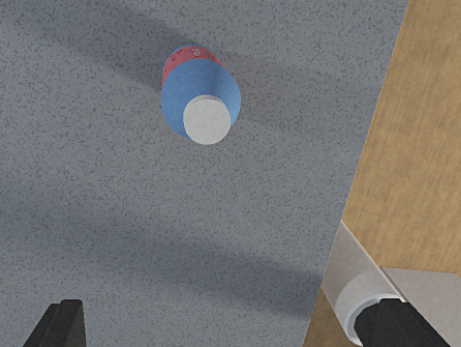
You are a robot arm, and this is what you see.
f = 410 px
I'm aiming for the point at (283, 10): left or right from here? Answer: Right
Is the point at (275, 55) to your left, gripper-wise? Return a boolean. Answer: False
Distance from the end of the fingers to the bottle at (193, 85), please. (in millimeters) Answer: 203 mm
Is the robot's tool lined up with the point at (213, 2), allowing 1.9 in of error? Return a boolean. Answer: False
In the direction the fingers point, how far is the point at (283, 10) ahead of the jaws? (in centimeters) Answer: 35.0 cm
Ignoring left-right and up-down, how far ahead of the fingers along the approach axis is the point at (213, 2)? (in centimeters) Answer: 34.6 cm
